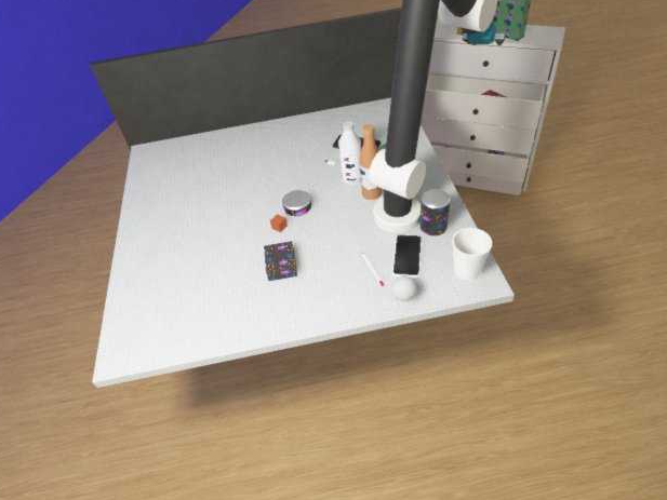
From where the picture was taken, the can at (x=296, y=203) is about 5 ft away.
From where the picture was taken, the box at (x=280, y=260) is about 4 ft away.
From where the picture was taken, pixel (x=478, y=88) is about 8 ft away.
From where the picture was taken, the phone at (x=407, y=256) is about 4 ft away.
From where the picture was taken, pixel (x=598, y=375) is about 7 ft away.
